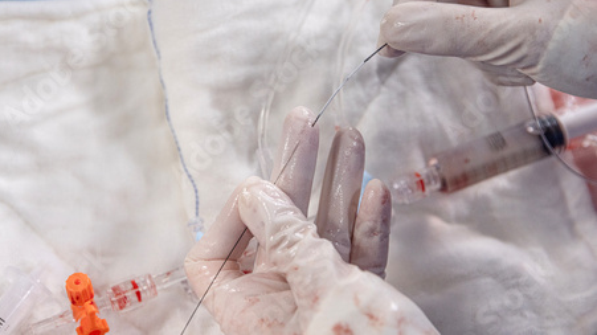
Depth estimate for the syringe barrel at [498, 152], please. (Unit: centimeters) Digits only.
38.0
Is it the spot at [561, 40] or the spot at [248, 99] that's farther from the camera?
spot at [248, 99]
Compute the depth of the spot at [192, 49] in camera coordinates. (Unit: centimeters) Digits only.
38.8
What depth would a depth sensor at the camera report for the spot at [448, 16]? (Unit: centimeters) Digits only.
32.3
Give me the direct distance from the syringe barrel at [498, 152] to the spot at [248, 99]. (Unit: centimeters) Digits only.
12.6
